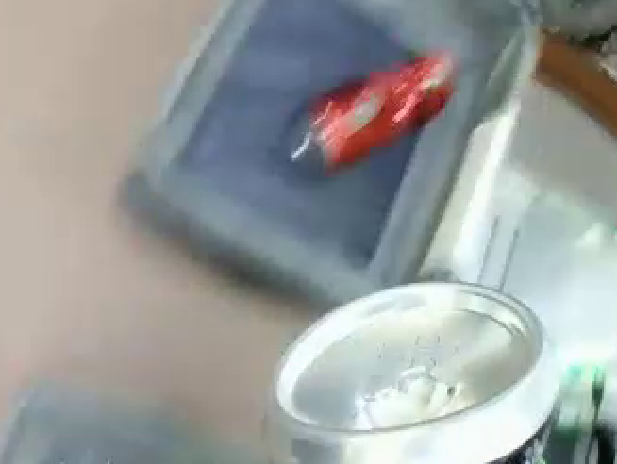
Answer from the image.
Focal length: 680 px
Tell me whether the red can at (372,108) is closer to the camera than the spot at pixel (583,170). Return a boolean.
True
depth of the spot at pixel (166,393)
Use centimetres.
47.6 centimetres.
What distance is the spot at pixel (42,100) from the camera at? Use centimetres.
49.7 centimetres.
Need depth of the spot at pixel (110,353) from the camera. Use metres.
0.466 metres.
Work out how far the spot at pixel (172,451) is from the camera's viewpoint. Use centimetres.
46.3 centimetres.
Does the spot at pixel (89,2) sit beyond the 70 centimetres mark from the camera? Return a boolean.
False
